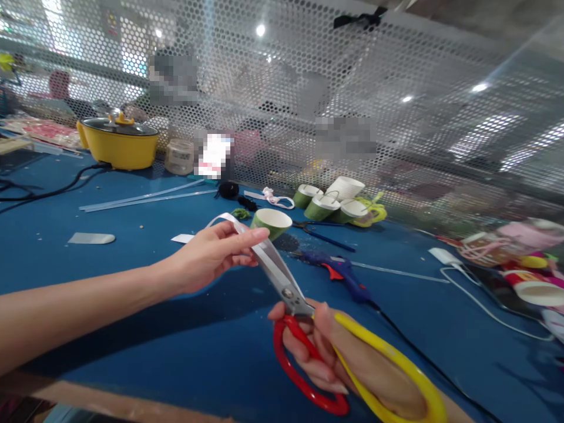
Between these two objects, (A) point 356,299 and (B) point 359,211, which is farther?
(B) point 359,211

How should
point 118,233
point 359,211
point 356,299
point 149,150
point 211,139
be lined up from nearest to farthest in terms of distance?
point 118,233 < point 356,299 < point 149,150 < point 211,139 < point 359,211

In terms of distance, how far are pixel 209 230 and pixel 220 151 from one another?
39.9cm

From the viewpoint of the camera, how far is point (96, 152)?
347mm

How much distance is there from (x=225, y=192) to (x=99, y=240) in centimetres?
30.2

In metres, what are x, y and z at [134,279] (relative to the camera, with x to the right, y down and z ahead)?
(-0.124, 0.077, 0.134)

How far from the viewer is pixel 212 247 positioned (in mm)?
166

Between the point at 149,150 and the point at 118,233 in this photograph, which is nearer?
the point at 118,233

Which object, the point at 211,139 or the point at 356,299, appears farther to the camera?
the point at 211,139

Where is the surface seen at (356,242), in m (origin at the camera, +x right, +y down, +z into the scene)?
(0.173, 0.103, 0.534)

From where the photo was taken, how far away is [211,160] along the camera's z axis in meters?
0.493

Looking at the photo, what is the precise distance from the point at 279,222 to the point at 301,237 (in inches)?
5.06

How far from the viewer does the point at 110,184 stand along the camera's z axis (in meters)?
0.339

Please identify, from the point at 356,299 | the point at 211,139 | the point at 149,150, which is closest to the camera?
the point at 356,299

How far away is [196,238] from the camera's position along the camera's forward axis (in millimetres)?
185

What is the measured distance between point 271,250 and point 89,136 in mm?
518

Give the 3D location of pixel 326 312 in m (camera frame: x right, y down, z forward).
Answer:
(0.031, 0.104, 0.161)

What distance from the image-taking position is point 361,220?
2.008 ft

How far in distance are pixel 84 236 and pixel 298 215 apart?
1.557 ft

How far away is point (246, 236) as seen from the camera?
17.8 centimetres

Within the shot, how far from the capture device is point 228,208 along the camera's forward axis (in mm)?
439

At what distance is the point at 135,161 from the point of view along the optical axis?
0.386m

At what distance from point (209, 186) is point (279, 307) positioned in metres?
0.424
